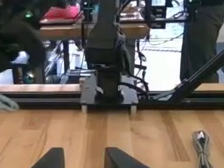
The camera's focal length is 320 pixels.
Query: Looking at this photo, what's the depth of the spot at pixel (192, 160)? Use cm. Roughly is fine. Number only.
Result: 53
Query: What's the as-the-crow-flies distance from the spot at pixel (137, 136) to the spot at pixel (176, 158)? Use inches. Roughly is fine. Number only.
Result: 4
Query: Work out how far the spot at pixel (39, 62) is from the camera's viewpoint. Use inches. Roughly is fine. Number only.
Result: 16
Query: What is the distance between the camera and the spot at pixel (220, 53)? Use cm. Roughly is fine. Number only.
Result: 70
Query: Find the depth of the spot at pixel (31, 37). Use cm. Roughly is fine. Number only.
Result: 39
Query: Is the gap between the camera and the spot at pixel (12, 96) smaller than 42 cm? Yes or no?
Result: No
